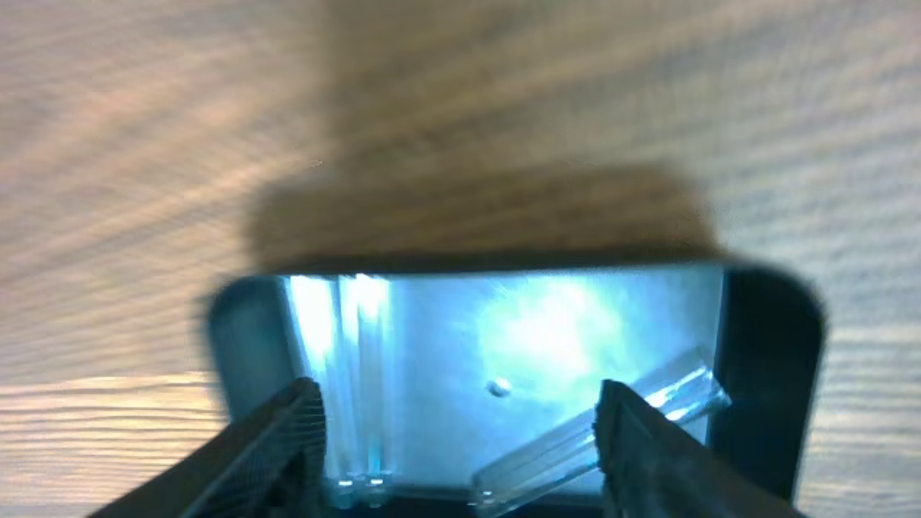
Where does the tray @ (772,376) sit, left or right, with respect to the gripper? right
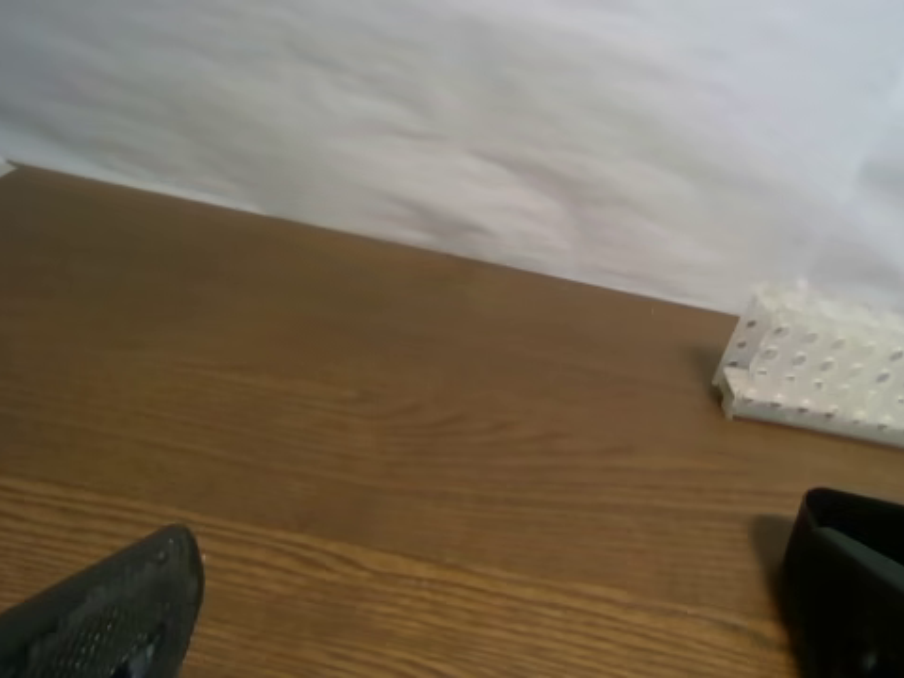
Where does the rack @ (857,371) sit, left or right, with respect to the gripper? right
